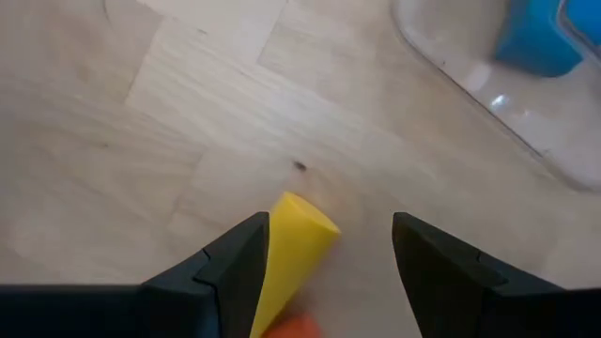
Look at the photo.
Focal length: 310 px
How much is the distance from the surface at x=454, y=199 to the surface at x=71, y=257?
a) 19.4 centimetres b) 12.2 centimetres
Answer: a
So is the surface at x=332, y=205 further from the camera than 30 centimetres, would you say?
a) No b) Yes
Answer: a
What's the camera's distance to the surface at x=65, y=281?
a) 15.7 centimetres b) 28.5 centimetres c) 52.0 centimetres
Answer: a
